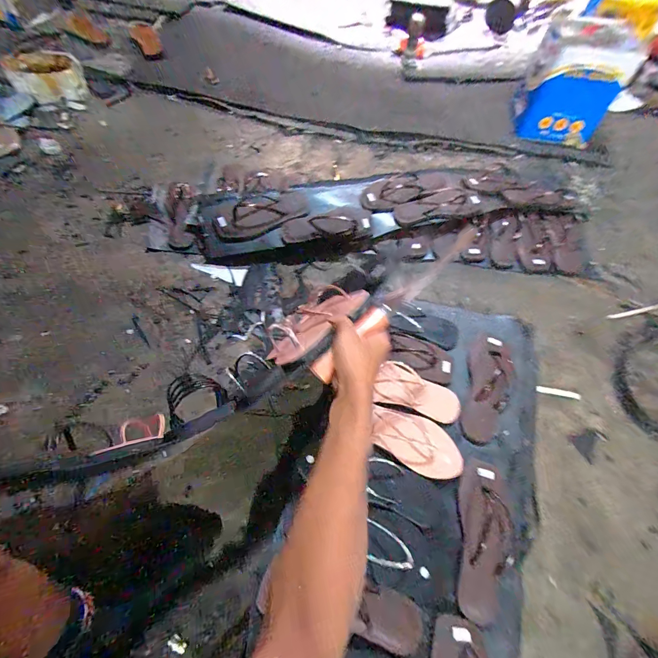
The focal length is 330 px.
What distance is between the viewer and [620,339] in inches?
29.92

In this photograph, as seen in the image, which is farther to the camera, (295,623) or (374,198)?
(374,198)

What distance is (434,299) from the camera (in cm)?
79.0

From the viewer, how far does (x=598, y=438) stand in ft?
2.164

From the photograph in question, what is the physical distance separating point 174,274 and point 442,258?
683 millimetres

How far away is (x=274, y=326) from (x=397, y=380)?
0.300m

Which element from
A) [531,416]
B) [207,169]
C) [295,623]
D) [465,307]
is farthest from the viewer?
[207,169]

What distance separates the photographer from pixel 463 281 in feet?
2.686

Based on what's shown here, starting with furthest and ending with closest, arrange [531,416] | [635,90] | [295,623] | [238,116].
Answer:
[635,90] > [238,116] > [531,416] > [295,623]

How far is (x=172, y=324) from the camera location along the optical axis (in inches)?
28.59

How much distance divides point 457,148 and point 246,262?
2.596 ft

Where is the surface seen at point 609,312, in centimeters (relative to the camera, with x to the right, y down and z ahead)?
(67.6, -3.9, 78.9)

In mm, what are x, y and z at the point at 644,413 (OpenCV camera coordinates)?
(666, 179, 691)

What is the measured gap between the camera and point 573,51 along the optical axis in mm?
940

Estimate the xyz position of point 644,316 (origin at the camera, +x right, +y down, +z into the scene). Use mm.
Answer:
(758, -31, 787)

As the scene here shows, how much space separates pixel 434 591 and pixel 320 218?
78.2cm

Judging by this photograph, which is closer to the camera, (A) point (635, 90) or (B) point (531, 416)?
(B) point (531, 416)

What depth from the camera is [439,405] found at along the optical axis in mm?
659

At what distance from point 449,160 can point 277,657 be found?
3.959 feet

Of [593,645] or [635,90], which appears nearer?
[593,645]

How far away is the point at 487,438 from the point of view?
0.627 metres

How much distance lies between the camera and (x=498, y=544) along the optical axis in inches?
21.10

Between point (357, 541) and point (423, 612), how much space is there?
0.308 metres
